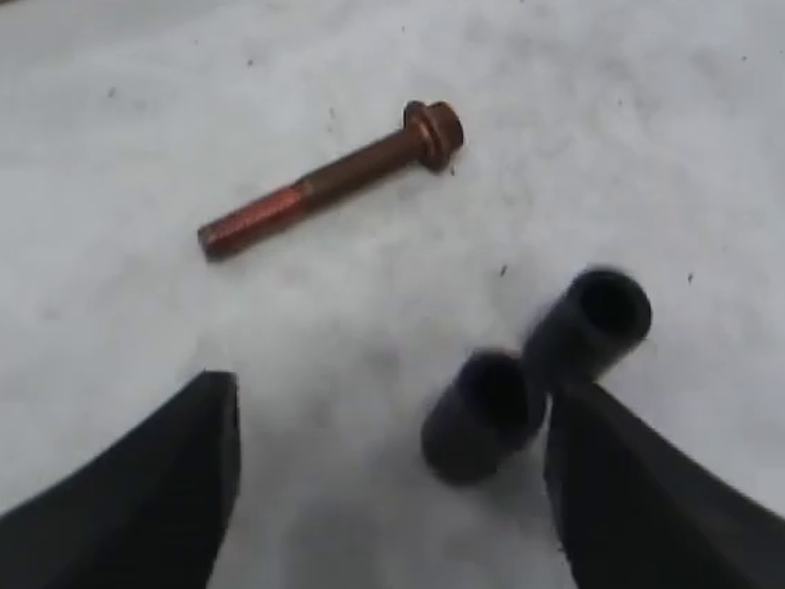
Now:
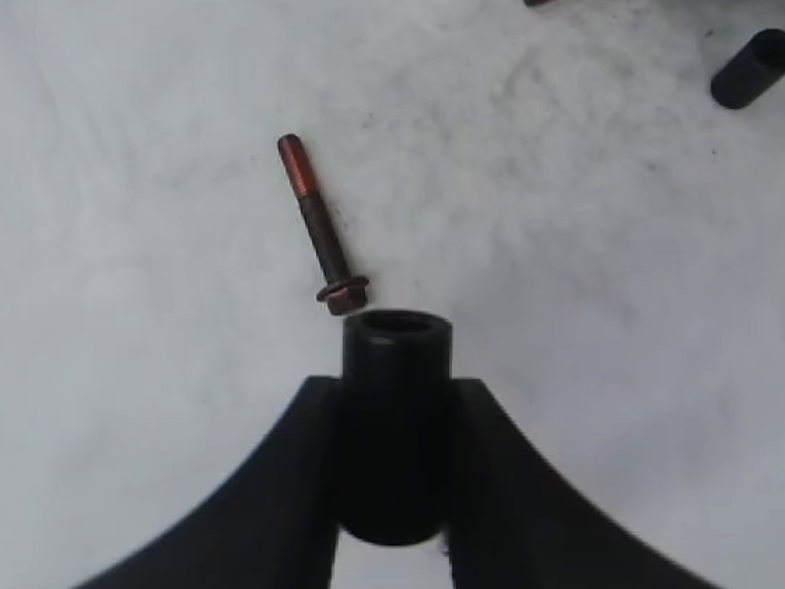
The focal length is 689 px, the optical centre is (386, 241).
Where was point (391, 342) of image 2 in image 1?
moved
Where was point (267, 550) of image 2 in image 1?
on the gripper
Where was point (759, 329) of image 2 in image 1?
out of view
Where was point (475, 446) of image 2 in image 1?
on the gripper
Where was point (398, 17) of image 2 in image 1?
out of view
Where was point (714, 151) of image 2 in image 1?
hidden
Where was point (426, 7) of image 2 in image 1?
[16, 286]
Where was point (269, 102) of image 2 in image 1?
out of view
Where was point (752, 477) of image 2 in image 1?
out of view
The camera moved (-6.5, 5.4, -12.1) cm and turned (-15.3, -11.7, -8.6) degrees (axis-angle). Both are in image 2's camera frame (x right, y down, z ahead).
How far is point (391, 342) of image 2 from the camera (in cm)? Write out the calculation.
Same point in image 1: it moved, so can't triangulate
Depth by eye ≈ 10.3 cm
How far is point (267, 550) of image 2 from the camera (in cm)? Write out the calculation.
Same point in image 1: it moves with the camera, so can't triangulate
Depth by eye ≈ 6.7 cm
